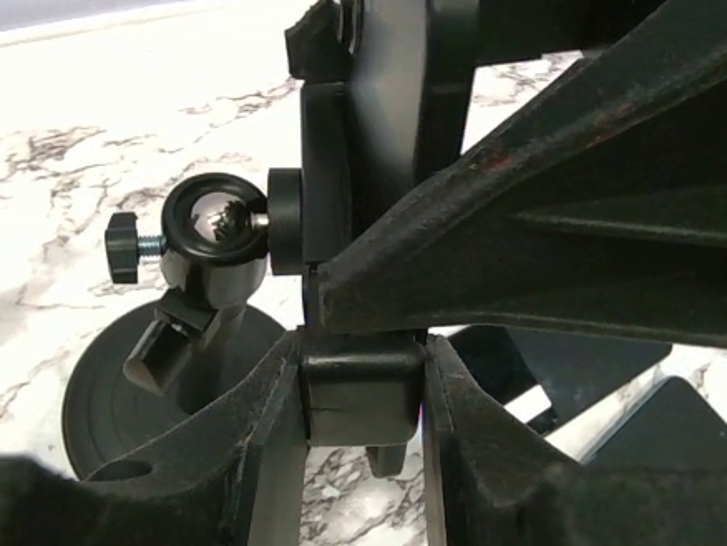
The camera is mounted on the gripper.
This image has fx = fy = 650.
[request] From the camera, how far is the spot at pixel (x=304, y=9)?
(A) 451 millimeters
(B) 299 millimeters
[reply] A
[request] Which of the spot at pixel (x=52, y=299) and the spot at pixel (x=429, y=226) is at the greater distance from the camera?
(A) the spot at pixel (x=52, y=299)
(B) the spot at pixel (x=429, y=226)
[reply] A
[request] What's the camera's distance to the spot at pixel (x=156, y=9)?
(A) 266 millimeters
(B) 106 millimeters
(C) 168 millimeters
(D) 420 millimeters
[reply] D
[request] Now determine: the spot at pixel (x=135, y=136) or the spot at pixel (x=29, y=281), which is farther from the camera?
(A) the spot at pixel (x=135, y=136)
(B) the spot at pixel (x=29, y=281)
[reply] A
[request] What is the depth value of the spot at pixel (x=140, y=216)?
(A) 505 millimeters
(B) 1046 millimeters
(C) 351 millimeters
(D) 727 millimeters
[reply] C
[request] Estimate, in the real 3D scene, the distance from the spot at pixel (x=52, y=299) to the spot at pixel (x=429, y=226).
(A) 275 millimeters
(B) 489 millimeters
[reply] A
